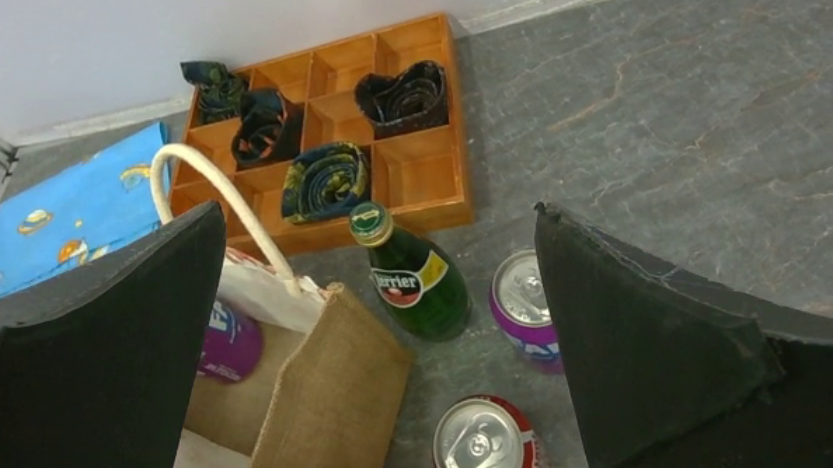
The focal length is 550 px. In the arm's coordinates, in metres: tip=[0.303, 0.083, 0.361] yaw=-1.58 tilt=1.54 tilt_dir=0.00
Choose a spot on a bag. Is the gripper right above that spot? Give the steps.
Bag: at (314, 411)
Going straight down, the gripper lands at: (522, 415)
Gap right in the picture ≈ -0.132 m
Gap up in the picture ≈ 0.010 m
Picture right, in the arm's axes = (cos(yaw), sin(yaw)) = (cos(-1.58), sin(-1.58)) = (-0.009, -1.000)
Picture up, in the arm's axes = (-sin(yaw), cos(yaw)) = (1.000, -0.009)
Move = gap right * picture right + gap up * picture up = -0.132 * (-0.009, -1.000) + 0.010 * (1.000, -0.009) = (0.011, 0.132) m
Target = tip + move = (0.303, 0.083) + (0.011, 0.132) = (0.314, 0.215) m
Distance to move = sqrt(0.011^2 + 0.132^2) = 0.132 m
Lined up (within 0.02 m)? 0.132 >= 0.02, so no
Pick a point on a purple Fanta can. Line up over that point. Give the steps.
Purple Fanta can: at (519, 308)
Going straight down, the gripper lands at: (522, 415)
Gap right in the picture ≈ 0.009 m
Gap up in the picture ≈ 0.063 m
Picture right, in the arm's axes = (cos(yaw), sin(yaw)) = (cos(-1.58), sin(-1.58)) = (-0.009, -1.000)
Picture up, in the arm's axes = (-sin(yaw), cos(yaw)) = (1.000, -0.009)
Move = gap right * picture right + gap up * picture up = 0.009 * (-0.009, -1.000) + 0.063 * (1.000, -0.009) = (0.063, -0.010) m
Target = tip + move = (0.303, 0.083) + (0.063, -0.010) = (0.366, 0.073) m
Distance to move = sqrt(0.063^2 + (-0.010)^2) = 0.064 m
Lined up before moving (within 0.02 m)? 0.064 >= 0.02, so no
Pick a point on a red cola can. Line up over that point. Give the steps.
Red cola can: at (488, 451)
Going straight down, the gripper lands at: (522, 415)
Gap right in the picture ≈ -0.021 m
Gap up in the picture ≈ -0.020 m
Picture right, in the arm's axes = (cos(yaw), sin(yaw)) = (cos(-1.58), sin(-1.58)) = (-0.009, -1.000)
Picture up, in the arm's axes = (-sin(yaw), cos(yaw)) = (1.000, -0.009)
Move = gap right * picture right + gap up * picture up = -0.021 * (-0.009, -1.000) + (-0.020) * (1.000, -0.009) = (-0.020, 0.021) m
Target = tip + move = (0.303, 0.083) + (-0.020, 0.021) = (0.283, 0.104) m
Distance to move = sqrt((-0.020)^2 + 0.021^2) = 0.029 m
Lined up before moving (within 0.02 m)? 0.029 >= 0.02, so no
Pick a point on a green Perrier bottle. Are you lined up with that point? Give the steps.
Green Perrier bottle: at (420, 285)
Going straight down, the gripper lands at: (522, 415)
Gap right in the picture ≈ -0.057 m
Gap up in the picture ≈ 0.088 m
Picture right, in the arm's axes = (cos(yaw), sin(yaw)) = (cos(-1.58), sin(-1.58)) = (-0.009, -1.000)
Picture up, in the arm's axes = (-sin(yaw), cos(yaw)) = (1.000, -0.009)
Move = gap right * picture right + gap up * picture up = -0.057 * (-0.009, -1.000) + 0.088 * (1.000, -0.009) = (0.089, 0.056) m
Target = tip + move = (0.303, 0.083) + (0.089, 0.056) = (0.392, 0.139) m
Distance to move = sqrt(0.089^2 + 0.056^2) = 0.105 m
Lined up (within 0.02 m)? 0.105 >= 0.02, so no
